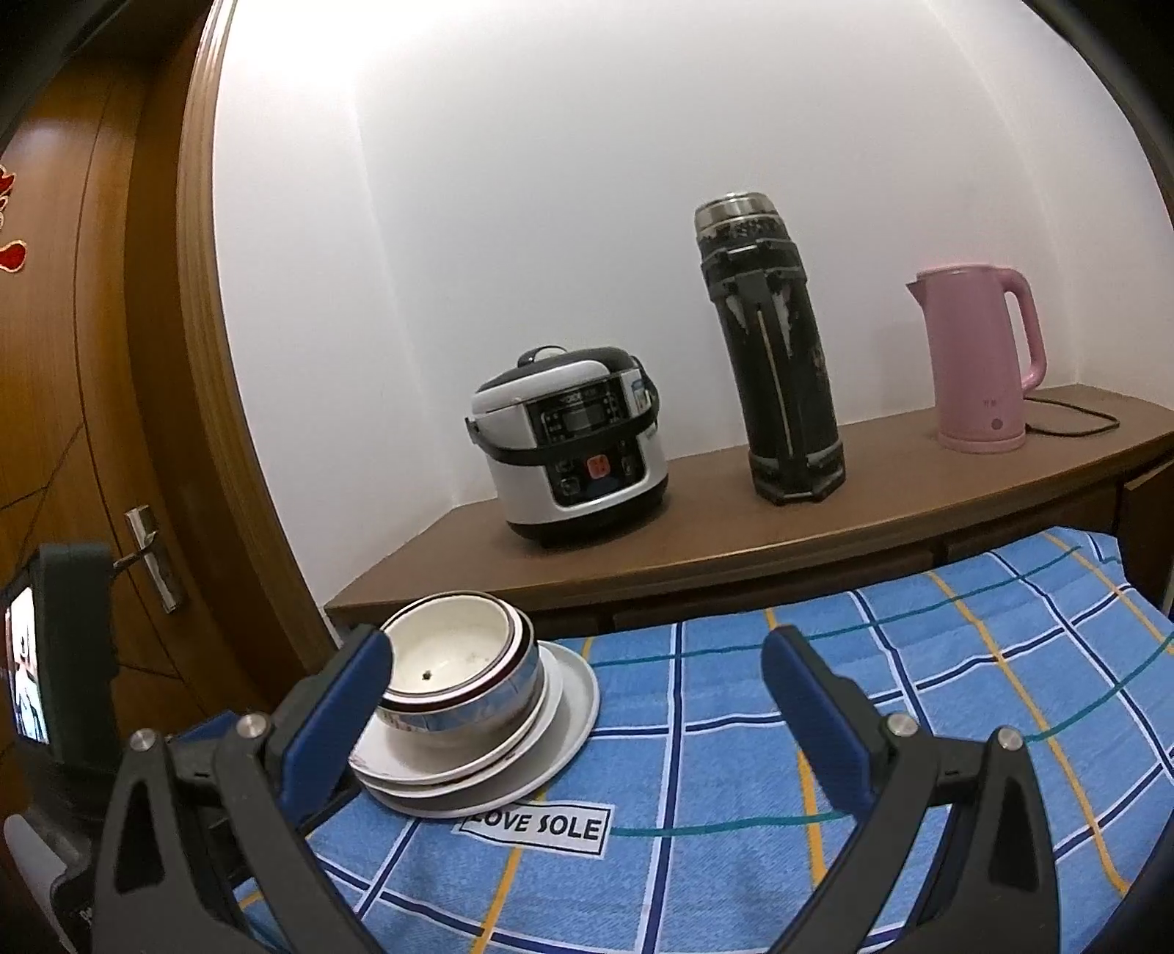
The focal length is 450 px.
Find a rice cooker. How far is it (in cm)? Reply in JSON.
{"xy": [572, 448], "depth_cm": 45.8}
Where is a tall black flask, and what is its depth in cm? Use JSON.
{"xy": [775, 352], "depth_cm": 37.7}
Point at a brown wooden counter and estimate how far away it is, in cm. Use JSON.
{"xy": [916, 506], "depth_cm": 33.3}
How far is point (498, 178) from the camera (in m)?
0.67
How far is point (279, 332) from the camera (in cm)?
50.6
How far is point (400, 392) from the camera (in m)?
0.77
